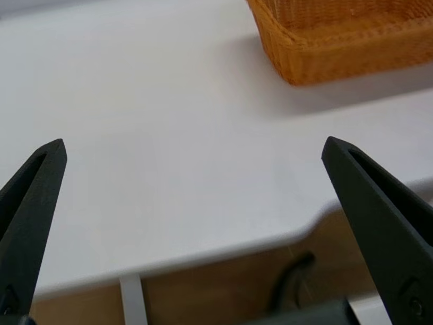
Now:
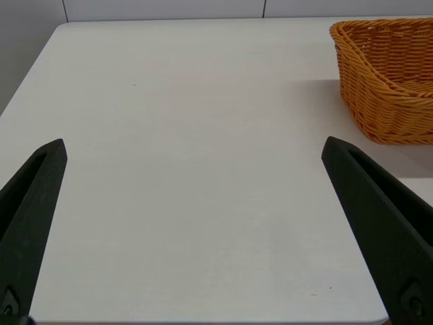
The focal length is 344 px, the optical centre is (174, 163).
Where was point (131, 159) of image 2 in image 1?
[88, 142]
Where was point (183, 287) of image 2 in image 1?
[149, 239]
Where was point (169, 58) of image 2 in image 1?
[105, 38]
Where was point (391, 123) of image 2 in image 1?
[301, 69]
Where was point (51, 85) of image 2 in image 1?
out of view
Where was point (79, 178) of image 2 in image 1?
hidden
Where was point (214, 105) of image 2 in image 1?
[152, 78]
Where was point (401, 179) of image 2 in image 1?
[316, 114]
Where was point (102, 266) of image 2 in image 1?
[80, 237]
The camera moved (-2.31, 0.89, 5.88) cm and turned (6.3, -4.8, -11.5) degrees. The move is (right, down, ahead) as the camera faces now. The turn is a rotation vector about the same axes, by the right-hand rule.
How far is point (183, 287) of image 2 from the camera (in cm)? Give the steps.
Match in image 1: (149, 239)
Lens distortion: small
Corrected for the turn = (149, 239) rotated by (-6.3, 4.8, 11.5) degrees = (159, 275)
Parallax in x = 159 - 183 = -24 px
Pixels from centre = 159 - 174 = -15 px
Depth = (focal length * move right - pixels from centre * move ahead) / parallax = (344 * (-2.31) - (-15) * 5.88) / (-24) = (-794.64 - (-88.2)) / (-24) = -706.44 / (-24) = 29.4 cm
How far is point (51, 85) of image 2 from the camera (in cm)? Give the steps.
Match in image 1: out of view, so can't triangulate
Depth: about 51.3 cm
